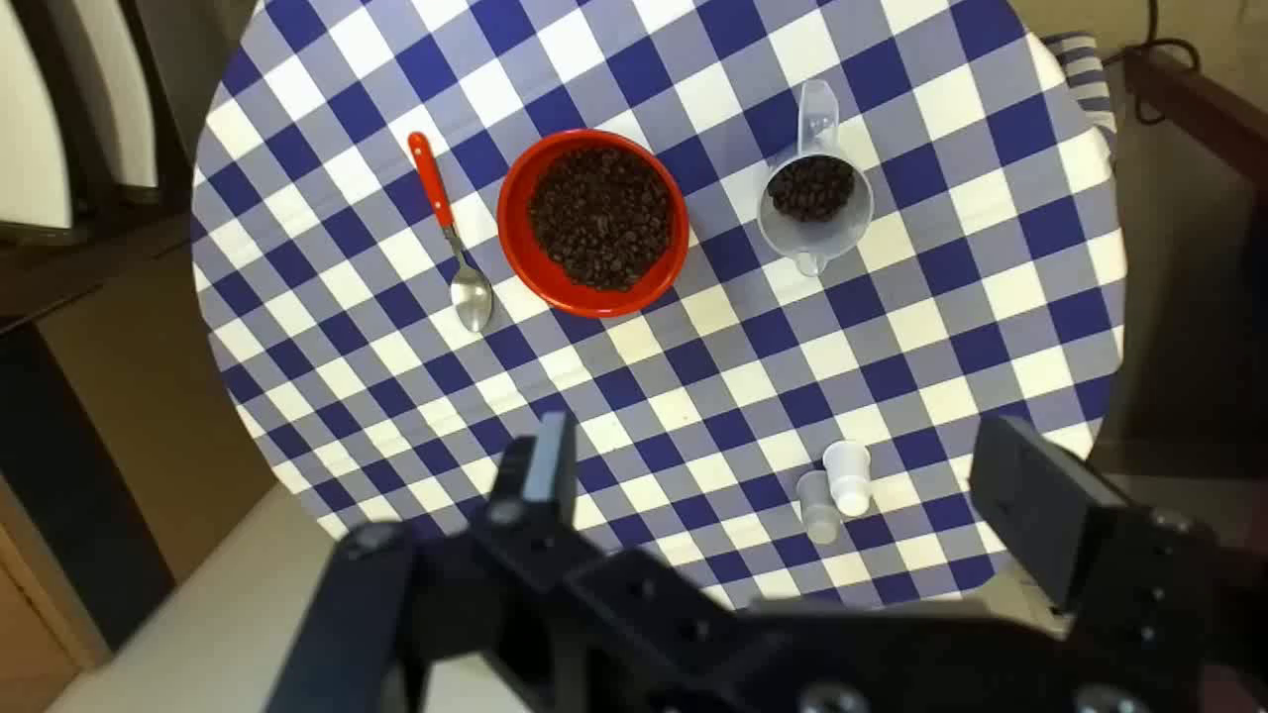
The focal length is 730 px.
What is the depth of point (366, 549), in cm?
10.1
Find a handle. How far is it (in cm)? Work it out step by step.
Location: (424, 161)
Edges: (414, 132), (447, 227)
Size in the image = √((447 − 414)² + (227 − 132)²) = 101 px
Physical size ≈ 8.7 cm
Distance = focal length × physical size / size in the image = 730 × 8.7 / 101 = 62.9 cm
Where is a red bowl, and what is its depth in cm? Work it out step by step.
Location: (591, 303)
Edges: (523, 153), (662, 292)
Size in the image = √((662 − 523)² + (292 − 153)²) = 197 px
Physical size ≈ 15.8 cm
Distance = focal length × physical size / size in the image = 730 × 15.8 / 197 = 58.5 cm
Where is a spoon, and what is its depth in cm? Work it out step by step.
Location: (469, 288)
Edges: (430, 147), (481, 331)
Size in the image = √((481 − 430)² + (331 − 147)²) = 191 px
Physical size ≈ 18.1 cm
Distance = focal length × physical size / size in the image = 730 × 18.1 / 191 = 69.2 cm
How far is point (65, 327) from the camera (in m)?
1.109
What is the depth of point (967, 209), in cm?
58.7
